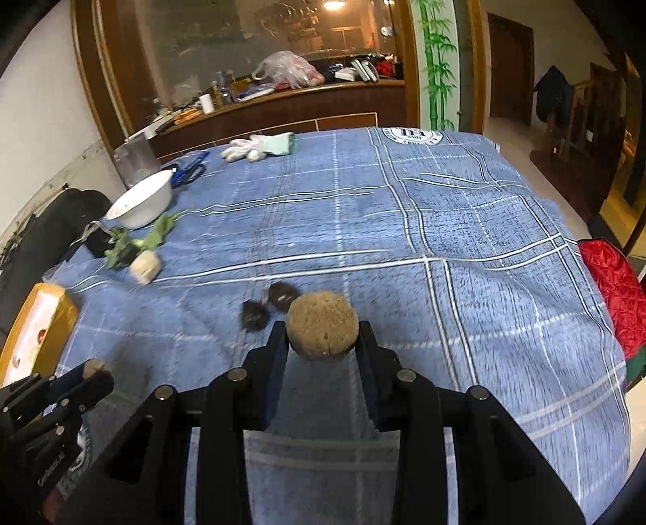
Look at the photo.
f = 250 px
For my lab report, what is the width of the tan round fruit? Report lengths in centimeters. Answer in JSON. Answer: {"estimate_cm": 3.1}
